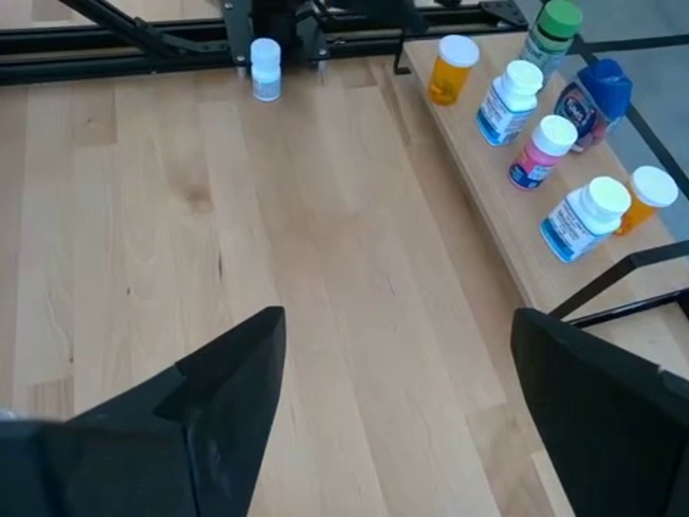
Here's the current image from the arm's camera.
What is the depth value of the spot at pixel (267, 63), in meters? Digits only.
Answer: 0.549
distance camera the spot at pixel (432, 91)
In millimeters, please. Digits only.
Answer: 557
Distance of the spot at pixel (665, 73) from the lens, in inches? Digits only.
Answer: 83.3
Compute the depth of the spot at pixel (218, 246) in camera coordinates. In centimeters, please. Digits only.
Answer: 48.5
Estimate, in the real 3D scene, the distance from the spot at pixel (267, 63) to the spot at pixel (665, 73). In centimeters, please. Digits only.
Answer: 232.1
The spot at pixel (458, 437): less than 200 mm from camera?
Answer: no
